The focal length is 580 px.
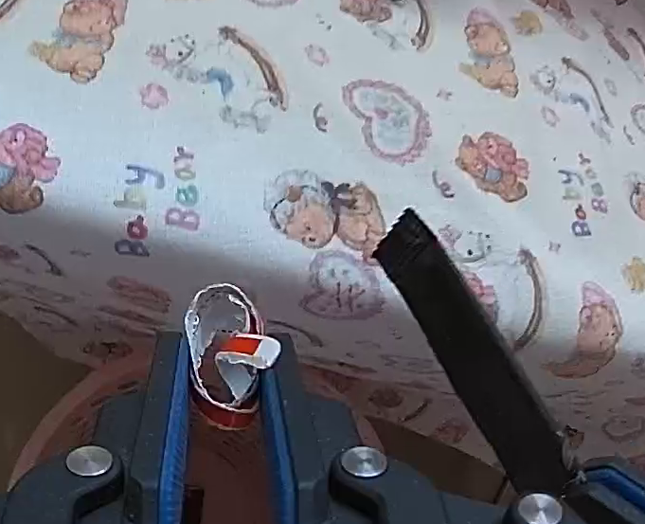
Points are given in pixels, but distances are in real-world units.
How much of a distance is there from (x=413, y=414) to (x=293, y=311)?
27.7 centimetres

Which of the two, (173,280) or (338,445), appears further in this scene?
(173,280)

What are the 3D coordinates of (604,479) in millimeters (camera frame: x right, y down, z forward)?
(60, 46, 105)

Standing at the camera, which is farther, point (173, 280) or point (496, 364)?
point (173, 280)

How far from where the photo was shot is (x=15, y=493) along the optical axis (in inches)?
2.50

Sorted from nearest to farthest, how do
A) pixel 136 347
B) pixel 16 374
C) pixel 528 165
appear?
pixel 528 165, pixel 136 347, pixel 16 374

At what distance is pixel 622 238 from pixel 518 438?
0.431 feet

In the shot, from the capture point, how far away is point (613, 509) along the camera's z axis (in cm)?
10.1

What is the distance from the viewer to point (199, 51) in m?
0.19

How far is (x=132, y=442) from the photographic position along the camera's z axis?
0.08m

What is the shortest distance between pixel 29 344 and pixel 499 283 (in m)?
0.47

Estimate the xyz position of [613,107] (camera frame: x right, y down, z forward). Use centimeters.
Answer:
(14.9, -7.2, 26.0)

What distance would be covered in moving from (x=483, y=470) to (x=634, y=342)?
47.1 cm

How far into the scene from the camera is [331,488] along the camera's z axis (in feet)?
0.26

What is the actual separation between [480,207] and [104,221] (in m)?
0.12

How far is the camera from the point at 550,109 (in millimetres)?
236

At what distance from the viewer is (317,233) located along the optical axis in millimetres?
173

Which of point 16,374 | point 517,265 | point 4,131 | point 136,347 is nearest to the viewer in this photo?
point 4,131

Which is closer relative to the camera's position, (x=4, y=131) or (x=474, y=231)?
(x=4, y=131)

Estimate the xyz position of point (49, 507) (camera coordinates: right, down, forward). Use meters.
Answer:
(-0.032, 0.032, 0.062)

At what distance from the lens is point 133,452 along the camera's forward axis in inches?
3.03

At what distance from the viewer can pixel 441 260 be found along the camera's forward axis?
5.18 inches

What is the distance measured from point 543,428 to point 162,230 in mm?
113
